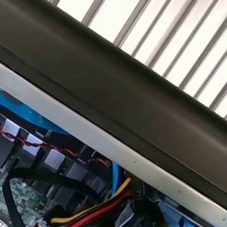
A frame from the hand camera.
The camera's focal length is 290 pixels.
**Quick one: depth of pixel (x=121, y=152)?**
0.146m.

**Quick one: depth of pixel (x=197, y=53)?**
0.308m.

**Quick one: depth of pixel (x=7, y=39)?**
0.140m.

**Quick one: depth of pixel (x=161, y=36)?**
0.307m.

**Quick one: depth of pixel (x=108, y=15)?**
0.306m.

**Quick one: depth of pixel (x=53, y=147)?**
0.199m.

